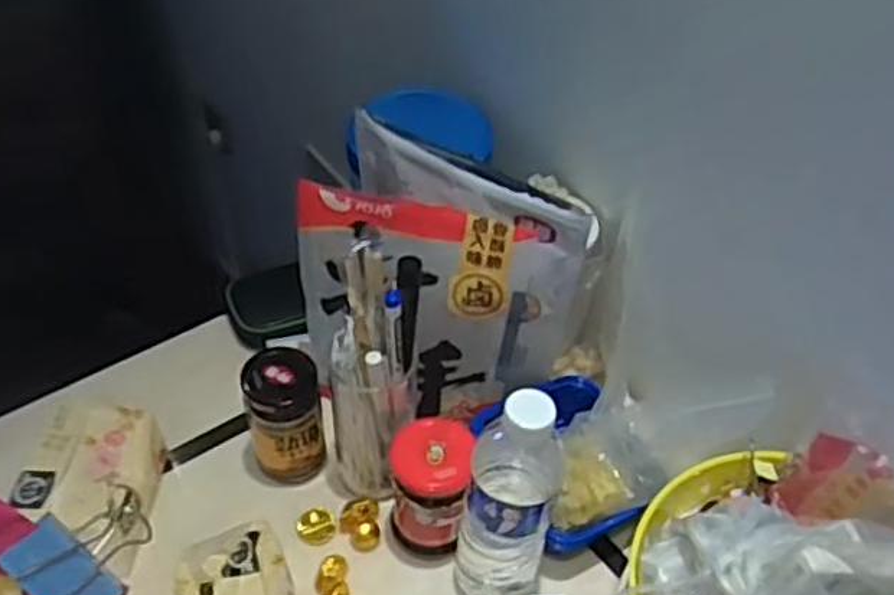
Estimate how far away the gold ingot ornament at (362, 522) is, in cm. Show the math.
Edge pixels: (361, 498), (361, 552)
Real span: about 4.4 cm
Apparent span = 552 - 498 = 54 px
Focal length: about 890 px
Distance from the camera = focal length * real span / apparent span = 890 * 4.4 / 54 = 72.5 cm
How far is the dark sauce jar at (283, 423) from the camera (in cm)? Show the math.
Edge pixels: (273, 347), (294, 484)
Real span: about 11.5 cm
Apparent span = sqrt((294 - 273)^2 + (484 - 347)^2) = 139 px
Distance from the camera = focal length * real span / apparent span = 890 * 11.5 / 139 = 73.6 cm
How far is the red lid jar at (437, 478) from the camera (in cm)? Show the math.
Edge pixels: (434, 417), (421, 555)
Real span: about 10.9 cm
Apparent span = sqrt((434 - 421)^2 + (555 - 417)^2) = 139 px
Distance from the camera = focal length * real span / apparent span = 890 * 10.9 / 139 = 69.8 cm
